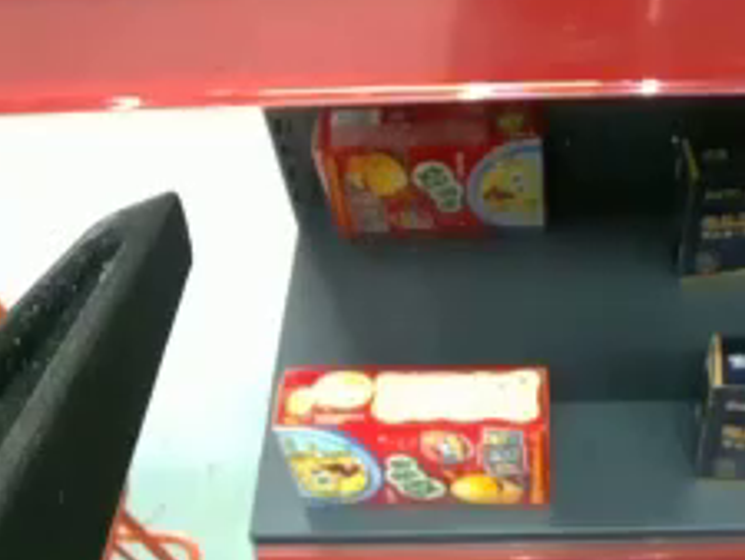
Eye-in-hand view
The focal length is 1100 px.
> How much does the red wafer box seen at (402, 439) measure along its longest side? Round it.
14 cm
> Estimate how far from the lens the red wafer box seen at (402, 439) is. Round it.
57 cm
